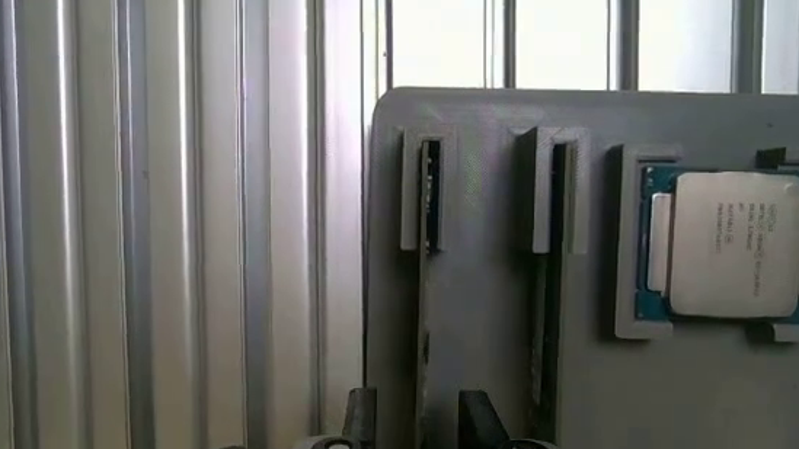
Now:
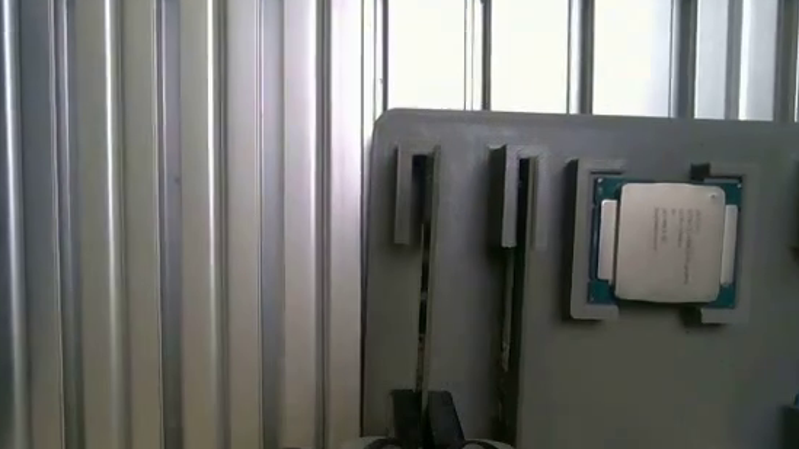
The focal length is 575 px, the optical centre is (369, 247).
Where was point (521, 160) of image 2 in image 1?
[556, 146]
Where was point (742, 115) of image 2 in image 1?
out of view
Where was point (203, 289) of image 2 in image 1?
[175, 303]
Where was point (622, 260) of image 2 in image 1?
[677, 267]
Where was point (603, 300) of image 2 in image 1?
[654, 315]
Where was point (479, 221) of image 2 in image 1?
[503, 220]
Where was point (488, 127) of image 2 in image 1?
[511, 107]
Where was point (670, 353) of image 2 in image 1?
[732, 377]
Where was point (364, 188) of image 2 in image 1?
[365, 181]
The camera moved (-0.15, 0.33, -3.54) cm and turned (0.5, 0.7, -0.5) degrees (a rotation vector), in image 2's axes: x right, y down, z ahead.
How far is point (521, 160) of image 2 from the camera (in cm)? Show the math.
In image 1: (556, 146)
Lens distortion: small
With the camera's turn undone = (556, 146) rotated by (-0.5, -0.7, 0.5) degrees = (549, 153)
Disparity in x = 549 − 521 = 28 px
Pixels from centre = 549 − 369 = 180 px
Depth = (focal length × move right − pixels from centre × move ahead) ÷ disparity = (575 × (-0.15) − 180 × (-3.54)) ÷ 28 = (-86.25 − (-637.2)) ÷ 28 = 550.95 ÷ 28 = 19.7 cm
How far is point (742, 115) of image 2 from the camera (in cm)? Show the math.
In image 1: out of view, so can't triangulate
Depth ≈ 21.9 cm
